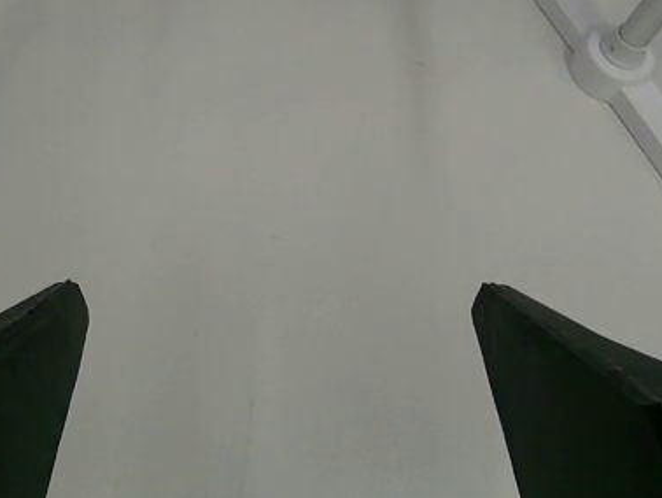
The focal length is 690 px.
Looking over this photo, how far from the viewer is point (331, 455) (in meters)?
0.395

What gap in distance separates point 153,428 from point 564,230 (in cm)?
30.3

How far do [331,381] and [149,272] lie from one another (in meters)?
0.130

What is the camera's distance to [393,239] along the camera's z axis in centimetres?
45.8

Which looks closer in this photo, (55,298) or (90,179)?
(55,298)

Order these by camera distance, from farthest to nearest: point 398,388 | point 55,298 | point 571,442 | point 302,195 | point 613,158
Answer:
point 613,158 → point 302,195 → point 398,388 → point 55,298 → point 571,442

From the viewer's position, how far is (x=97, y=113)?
461mm

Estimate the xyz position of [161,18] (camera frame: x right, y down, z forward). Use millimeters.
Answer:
(-128, -175, 504)

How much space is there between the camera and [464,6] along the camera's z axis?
55.9cm

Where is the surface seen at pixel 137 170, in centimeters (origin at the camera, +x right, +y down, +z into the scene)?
(-12.9, -5.2, 44.8)

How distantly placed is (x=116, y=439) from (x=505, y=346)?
0.982ft

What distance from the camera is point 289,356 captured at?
1.360 ft

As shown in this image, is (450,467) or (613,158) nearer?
(450,467)

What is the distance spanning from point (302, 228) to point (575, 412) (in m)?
0.352

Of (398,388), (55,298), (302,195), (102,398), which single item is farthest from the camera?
(302,195)

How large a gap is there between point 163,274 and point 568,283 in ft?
0.875

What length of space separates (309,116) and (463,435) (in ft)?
0.780

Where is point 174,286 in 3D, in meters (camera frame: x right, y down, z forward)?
(-0.097, 0.023, 0.420)

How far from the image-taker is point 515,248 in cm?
47.2

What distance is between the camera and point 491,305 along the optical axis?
0.482ft

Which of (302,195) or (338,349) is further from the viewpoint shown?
(302,195)

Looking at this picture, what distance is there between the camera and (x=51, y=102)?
0.459 metres

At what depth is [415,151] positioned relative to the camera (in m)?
0.491
